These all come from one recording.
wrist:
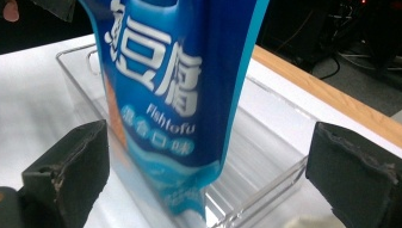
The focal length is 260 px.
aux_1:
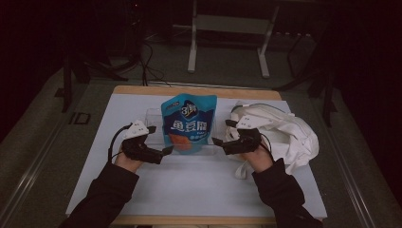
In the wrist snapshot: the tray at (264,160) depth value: 29.6 cm
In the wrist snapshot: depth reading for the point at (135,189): 23.0 cm
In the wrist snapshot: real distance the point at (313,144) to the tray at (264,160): 20.7 cm
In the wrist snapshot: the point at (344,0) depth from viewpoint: 156.4 cm
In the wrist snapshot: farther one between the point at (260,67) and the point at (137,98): the point at (260,67)
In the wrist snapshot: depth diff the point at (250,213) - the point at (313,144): 14.2 cm
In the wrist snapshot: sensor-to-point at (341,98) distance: 42.8 cm
